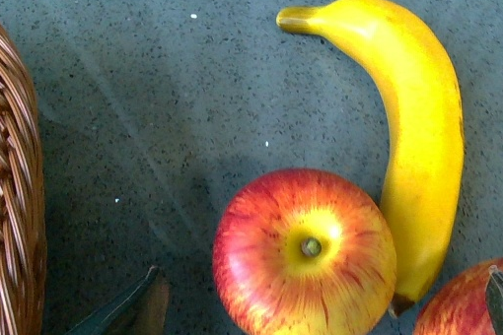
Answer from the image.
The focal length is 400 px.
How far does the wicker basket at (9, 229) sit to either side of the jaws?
0.097 m left

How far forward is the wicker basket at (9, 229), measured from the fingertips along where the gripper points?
around 0.025 m

